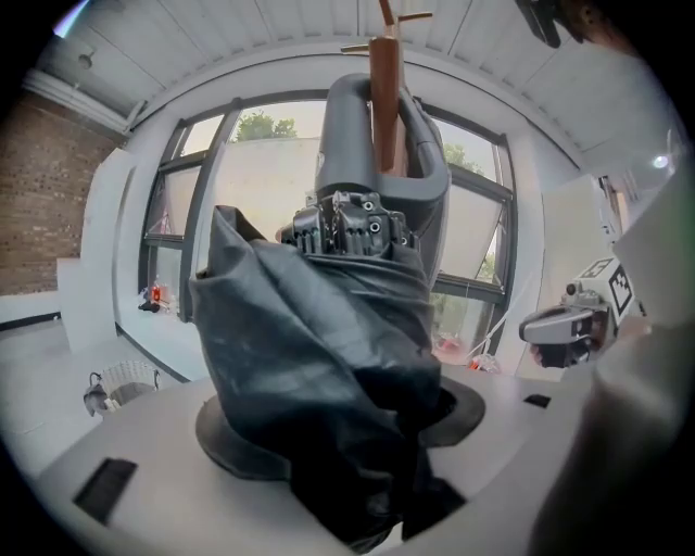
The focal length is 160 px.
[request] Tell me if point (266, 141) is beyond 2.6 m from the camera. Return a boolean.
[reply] false
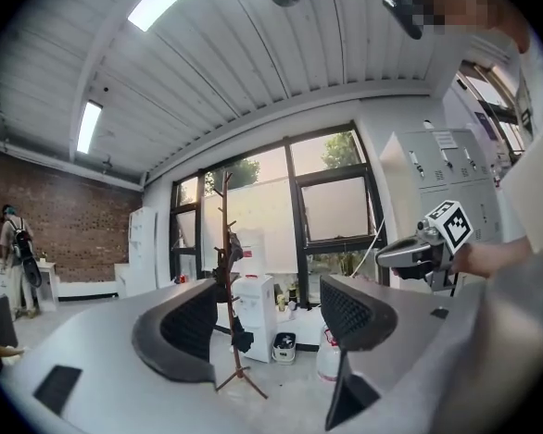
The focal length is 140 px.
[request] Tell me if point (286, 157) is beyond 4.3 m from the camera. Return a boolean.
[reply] false
